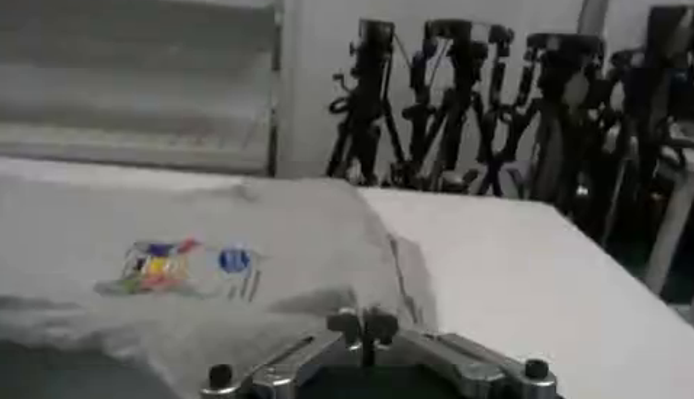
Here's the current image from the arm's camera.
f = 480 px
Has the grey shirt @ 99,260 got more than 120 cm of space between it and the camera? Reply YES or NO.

NO

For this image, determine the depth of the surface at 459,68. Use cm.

132.5 cm

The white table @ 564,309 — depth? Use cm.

48.7 cm

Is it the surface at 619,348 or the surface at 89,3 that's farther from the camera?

the surface at 89,3

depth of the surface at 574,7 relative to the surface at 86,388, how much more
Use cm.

142.4 cm

